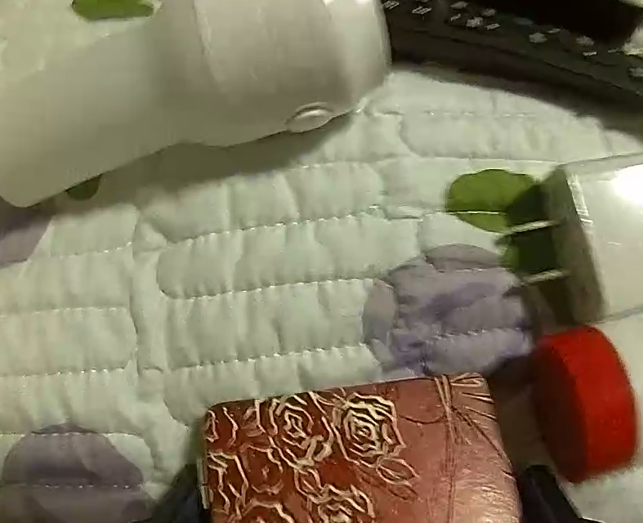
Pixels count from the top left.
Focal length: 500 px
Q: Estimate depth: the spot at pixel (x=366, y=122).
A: 129 mm
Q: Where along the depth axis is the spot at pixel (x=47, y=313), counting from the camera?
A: 112 mm
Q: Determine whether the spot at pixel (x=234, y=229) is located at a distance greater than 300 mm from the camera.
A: no
